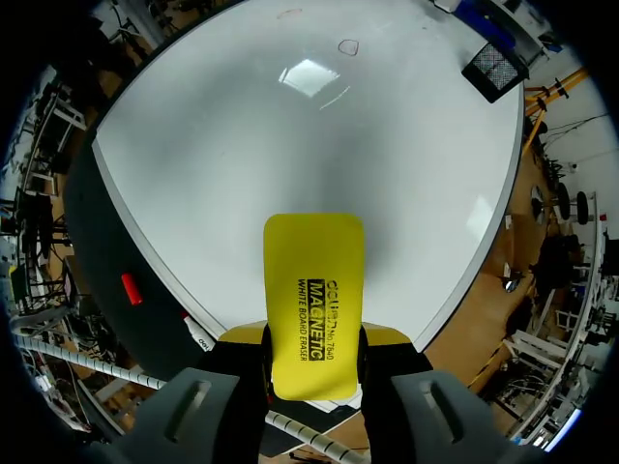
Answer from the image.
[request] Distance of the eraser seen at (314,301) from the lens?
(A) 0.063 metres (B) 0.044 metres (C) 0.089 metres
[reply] (C)
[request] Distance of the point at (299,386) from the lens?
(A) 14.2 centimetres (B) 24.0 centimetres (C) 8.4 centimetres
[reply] (C)
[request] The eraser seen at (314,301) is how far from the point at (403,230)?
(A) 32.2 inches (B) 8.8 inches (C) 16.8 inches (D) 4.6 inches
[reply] (D)
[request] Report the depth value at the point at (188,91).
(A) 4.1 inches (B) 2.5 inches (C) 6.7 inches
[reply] (C)
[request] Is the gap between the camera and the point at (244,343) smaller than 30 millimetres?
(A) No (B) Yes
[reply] (A)
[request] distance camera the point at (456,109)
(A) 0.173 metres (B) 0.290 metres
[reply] (A)
